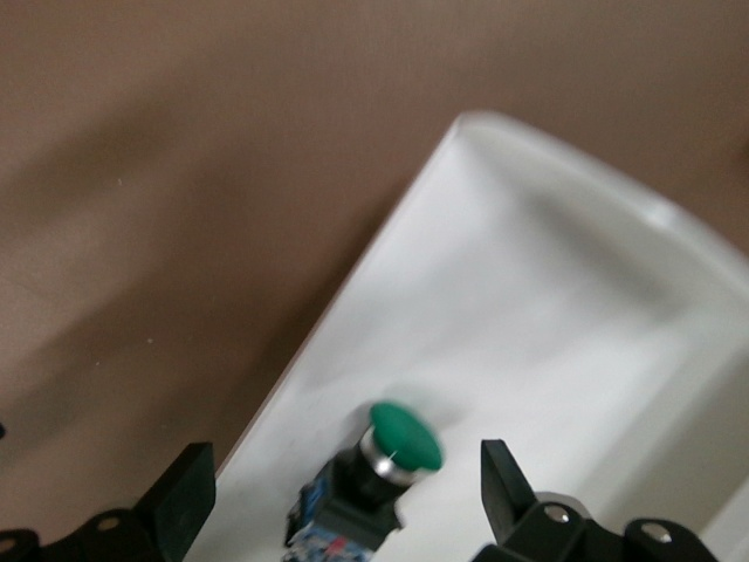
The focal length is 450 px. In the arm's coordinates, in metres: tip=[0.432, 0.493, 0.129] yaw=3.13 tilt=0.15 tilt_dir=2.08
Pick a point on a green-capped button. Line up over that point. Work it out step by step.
Green-capped button: pixel (404, 438)
Where the gripper would land: (345, 390)
Gap right in the image: about 0.024 m
Gap up in the image: about -0.011 m
Image right, in the arm's axes = (cos(yaw), sin(yaw)) = (cos(3.13), sin(3.13)) = (-1.000, 0.012)
Image up, in the arm's axes = (-sin(yaw), cos(yaw)) = (-0.012, -1.000)
Move = gap right * image right + gap up * image up = 0.024 * (-1.000, 0.012) + (-0.011) * (-0.012, -1.000) = (-0.024, 0.011) m
New position = tip + move = (0.432, 0.493) + (-0.024, 0.011) = (0.408, 0.504) m
Length of the move = sqrt((-0.024)^2 + 0.011^2) = 0.026 m
Lined up before moving (within 0.02 m)? 0.026 >= 0.02, so no
